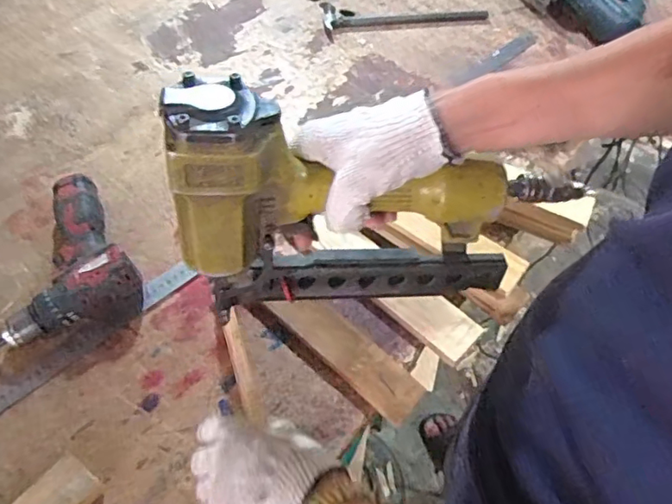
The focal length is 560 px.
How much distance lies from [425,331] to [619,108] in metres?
0.325

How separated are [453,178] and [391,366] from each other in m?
0.254

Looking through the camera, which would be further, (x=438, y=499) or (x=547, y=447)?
(x=438, y=499)

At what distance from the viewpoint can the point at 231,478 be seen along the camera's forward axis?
0.465 m

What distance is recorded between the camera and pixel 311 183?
41.1 centimetres

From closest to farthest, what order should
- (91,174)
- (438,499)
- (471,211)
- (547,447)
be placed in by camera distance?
(547,447) → (471,211) → (91,174) → (438,499)

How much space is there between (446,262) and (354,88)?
0.446m

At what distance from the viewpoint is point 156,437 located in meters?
0.578

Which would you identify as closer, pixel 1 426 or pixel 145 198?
pixel 1 426

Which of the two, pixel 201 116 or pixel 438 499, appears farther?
pixel 438 499

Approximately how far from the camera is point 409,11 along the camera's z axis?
97.9 centimetres

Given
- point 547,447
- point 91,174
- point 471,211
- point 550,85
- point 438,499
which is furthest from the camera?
point 438,499

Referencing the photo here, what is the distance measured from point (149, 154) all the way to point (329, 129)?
1.607 ft

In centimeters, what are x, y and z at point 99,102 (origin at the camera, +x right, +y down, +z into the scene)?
(-36.7, -23.4, 86.8)

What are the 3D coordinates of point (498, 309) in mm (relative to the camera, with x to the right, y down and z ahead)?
(185, 65, 641)

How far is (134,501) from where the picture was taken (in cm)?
54.5

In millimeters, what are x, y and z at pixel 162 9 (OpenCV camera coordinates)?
(-314, -441, 998)

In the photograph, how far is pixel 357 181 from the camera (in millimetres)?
385

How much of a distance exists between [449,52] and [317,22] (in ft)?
0.782

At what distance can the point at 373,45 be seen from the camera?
933 millimetres

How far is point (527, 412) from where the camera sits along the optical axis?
35.1 cm

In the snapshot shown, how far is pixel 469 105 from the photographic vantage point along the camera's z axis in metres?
0.378

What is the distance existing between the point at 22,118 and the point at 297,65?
0.427m
